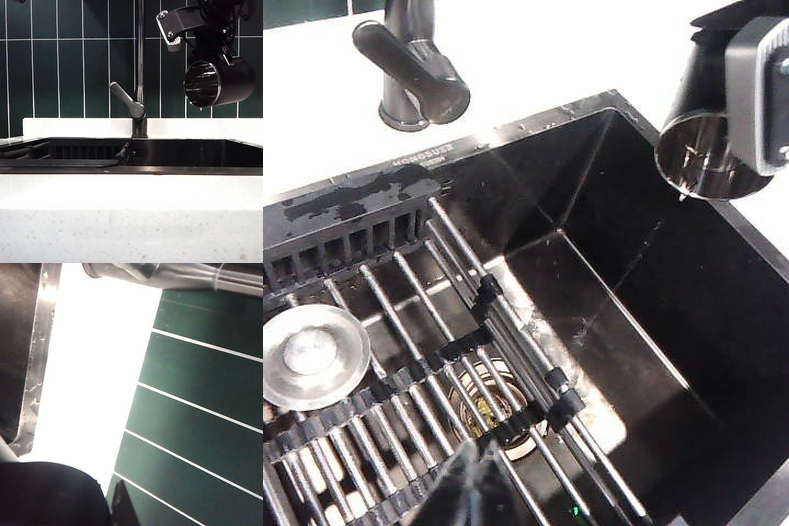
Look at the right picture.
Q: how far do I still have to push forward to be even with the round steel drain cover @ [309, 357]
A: 229 mm.
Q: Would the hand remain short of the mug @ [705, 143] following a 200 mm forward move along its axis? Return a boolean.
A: True
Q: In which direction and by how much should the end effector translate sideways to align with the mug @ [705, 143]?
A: Right: 139 mm.
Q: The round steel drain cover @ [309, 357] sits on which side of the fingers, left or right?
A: Left.
